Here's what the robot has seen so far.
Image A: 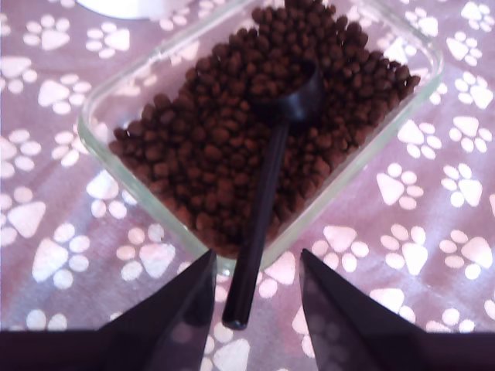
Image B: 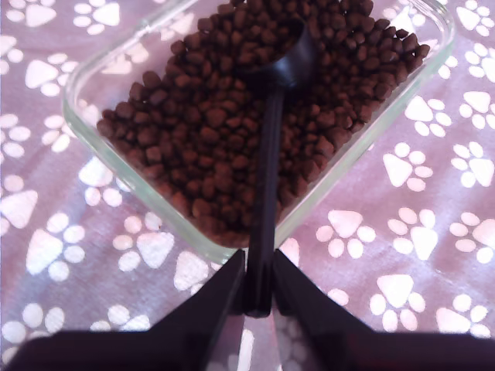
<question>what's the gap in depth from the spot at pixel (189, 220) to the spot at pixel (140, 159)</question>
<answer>25 millimetres</answer>
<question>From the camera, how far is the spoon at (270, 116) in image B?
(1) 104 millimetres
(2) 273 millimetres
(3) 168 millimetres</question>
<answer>3</answer>
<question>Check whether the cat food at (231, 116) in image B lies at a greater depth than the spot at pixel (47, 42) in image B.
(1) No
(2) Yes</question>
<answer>1</answer>
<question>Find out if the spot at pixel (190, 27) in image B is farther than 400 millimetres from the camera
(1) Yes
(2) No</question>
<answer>2</answer>
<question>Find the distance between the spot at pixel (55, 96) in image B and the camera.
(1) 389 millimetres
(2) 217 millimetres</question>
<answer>2</answer>
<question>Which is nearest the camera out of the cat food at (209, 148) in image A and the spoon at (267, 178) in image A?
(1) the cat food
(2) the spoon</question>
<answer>2</answer>
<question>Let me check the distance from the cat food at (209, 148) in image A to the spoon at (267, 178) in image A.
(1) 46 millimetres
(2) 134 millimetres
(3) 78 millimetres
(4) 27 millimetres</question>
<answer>1</answer>
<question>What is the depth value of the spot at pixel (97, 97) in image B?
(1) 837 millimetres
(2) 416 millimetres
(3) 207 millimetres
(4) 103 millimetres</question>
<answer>3</answer>
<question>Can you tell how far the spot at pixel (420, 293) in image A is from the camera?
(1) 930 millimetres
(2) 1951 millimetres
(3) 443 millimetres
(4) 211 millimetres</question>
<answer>4</answer>
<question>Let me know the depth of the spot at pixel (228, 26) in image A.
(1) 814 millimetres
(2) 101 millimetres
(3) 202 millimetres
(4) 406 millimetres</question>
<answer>3</answer>
